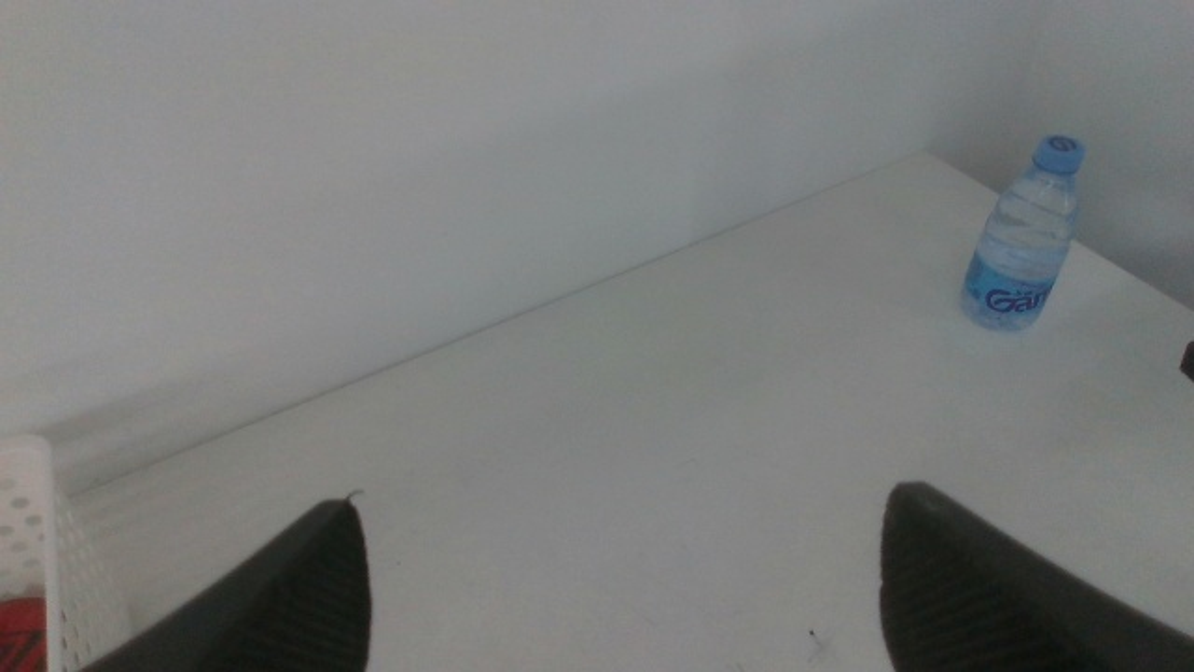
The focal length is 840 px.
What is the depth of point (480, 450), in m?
0.633
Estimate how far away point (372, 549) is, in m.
0.576
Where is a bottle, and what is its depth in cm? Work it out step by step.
Pixel: (1021, 249)
Opposite edges: (991, 327), (1065, 137)
Span in the image = sqrt((1065 - 991)^2 + (327 - 137)^2) = 204 px
Physical span: about 15.9 cm
Distance = focal length * physical span / span in the image = 840 * 15.9 / 204 = 65.5 cm
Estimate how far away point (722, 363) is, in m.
0.689
